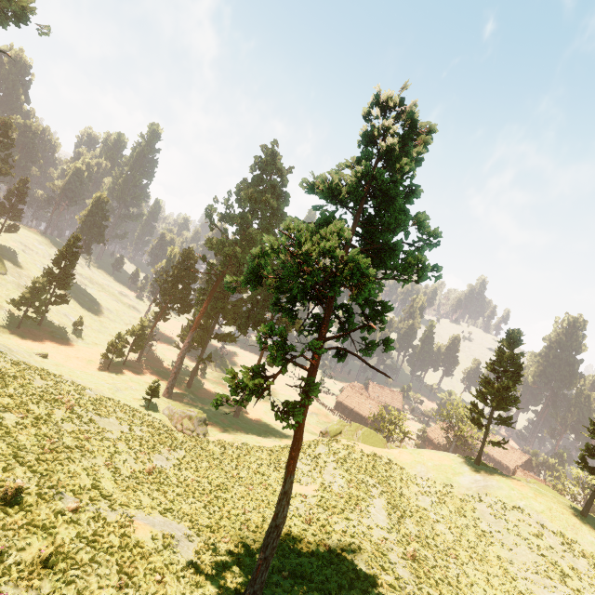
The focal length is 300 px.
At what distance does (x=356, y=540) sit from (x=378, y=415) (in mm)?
43044

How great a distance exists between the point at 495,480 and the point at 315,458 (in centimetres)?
1914

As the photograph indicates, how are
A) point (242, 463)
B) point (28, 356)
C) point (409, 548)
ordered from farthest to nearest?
point (28, 356) → point (242, 463) → point (409, 548)

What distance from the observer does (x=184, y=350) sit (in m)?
46.3

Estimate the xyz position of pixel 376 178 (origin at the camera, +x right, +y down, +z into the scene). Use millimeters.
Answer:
(3630, -5413, 13586)

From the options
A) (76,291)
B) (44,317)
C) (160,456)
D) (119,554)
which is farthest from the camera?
(76,291)

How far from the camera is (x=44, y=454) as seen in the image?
15281 millimetres

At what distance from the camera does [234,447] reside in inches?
1314

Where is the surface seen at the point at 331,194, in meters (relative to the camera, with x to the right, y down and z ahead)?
(1.68, -5.09, 14.73)

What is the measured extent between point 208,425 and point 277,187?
35.7m

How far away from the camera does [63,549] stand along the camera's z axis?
1034 cm

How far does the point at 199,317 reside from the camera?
155ft

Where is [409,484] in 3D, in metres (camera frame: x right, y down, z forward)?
(11.65, 19.48, 30.94)

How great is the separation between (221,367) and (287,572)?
67519 mm

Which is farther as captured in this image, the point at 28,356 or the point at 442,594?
the point at 28,356

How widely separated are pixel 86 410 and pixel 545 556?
3801 cm

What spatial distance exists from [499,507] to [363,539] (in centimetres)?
1801

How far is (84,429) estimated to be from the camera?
20281 millimetres

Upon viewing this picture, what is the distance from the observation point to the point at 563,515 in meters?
27.7

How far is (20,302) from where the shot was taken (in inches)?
1757

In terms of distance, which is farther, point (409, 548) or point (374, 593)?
point (409, 548)

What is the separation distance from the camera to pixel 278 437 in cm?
4656

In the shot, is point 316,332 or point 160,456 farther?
point 160,456
